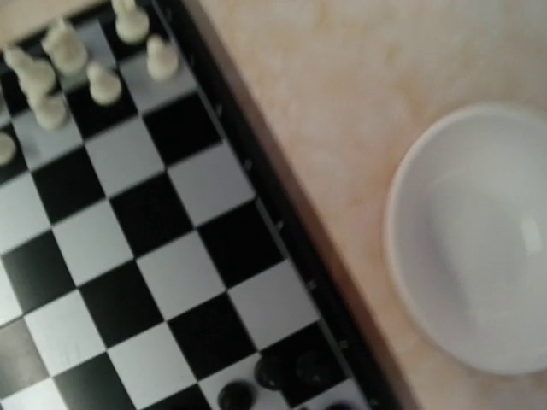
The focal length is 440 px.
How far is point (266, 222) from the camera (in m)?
0.204
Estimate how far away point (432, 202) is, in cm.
21.4
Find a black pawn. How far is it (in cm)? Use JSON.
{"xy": [236, 396], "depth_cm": 18.9}
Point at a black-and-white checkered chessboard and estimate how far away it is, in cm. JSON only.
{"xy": [150, 284], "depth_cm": 19.6}
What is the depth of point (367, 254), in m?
0.220
